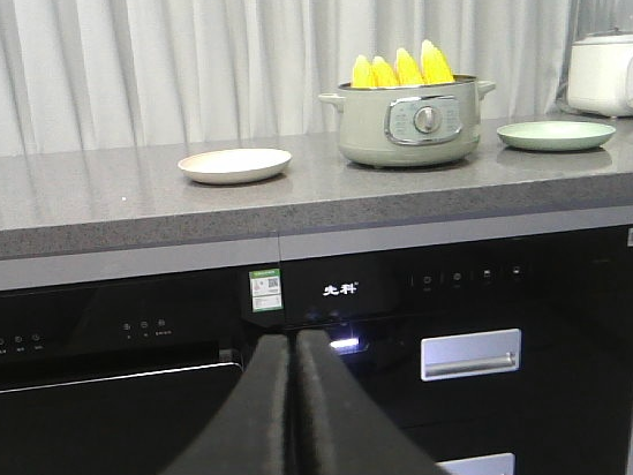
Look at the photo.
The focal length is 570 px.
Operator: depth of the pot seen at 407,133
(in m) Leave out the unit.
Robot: 0.90
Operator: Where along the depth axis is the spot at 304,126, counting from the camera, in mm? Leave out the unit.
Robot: 1400
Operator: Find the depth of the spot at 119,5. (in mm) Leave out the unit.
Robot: 1272
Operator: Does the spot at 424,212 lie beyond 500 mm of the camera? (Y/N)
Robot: Y
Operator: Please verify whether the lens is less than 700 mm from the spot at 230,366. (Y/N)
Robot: N
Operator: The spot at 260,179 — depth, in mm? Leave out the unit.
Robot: 920
